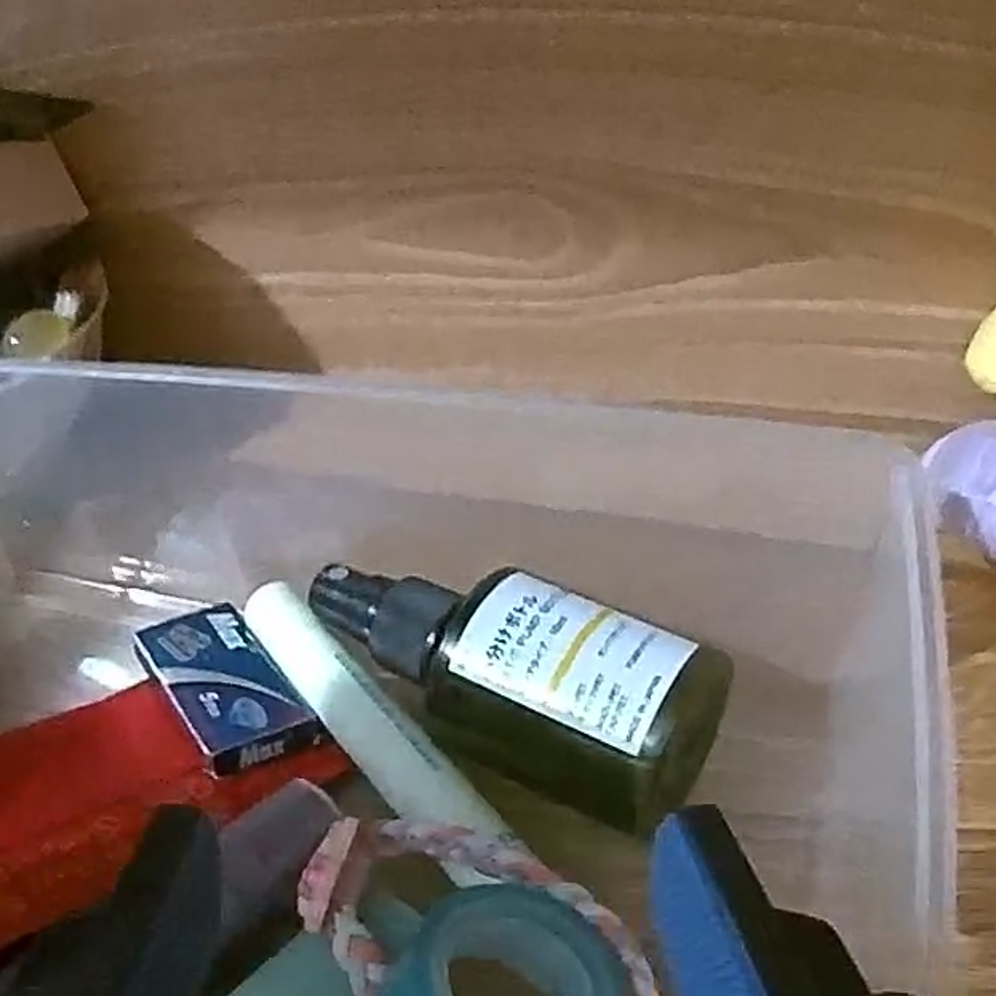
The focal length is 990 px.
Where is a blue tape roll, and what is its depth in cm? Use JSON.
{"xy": [523, 928], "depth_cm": 16.3}
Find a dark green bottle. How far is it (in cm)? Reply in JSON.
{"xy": [558, 689], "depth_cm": 18.3}
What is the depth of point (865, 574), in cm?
19.5
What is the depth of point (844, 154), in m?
0.25
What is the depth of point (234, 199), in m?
0.31
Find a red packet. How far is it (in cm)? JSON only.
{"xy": [8, 835], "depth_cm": 18.7}
